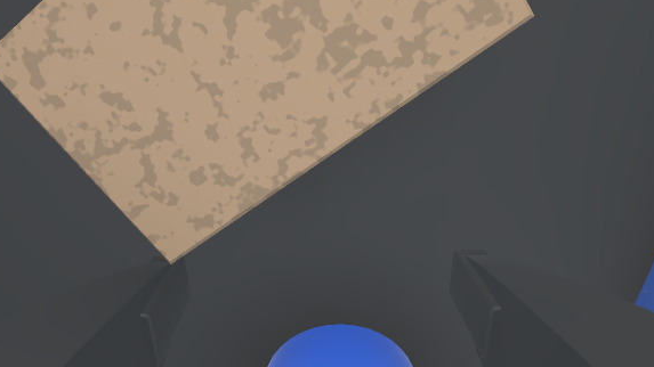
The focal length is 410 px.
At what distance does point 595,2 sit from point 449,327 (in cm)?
12.0

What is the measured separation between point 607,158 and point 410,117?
68mm

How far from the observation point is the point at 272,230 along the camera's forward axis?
0.480ft

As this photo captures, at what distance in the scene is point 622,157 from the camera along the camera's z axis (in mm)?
139

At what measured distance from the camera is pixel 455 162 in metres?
0.14

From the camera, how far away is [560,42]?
12.7 centimetres

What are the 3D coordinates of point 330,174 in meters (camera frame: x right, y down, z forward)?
(0.001, -0.003, 0.140)

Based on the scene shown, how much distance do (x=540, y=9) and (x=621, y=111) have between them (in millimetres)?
43

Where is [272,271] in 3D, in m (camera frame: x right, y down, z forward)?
(-0.021, 0.033, 0.152)

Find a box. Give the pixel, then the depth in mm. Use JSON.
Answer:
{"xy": [232, 82], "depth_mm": 71}

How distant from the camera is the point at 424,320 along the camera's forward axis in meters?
0.16

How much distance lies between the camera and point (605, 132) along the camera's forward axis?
0.14 metres

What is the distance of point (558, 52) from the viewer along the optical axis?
12.8cm

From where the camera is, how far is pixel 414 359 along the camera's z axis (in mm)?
165

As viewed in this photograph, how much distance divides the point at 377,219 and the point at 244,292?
5.8cm
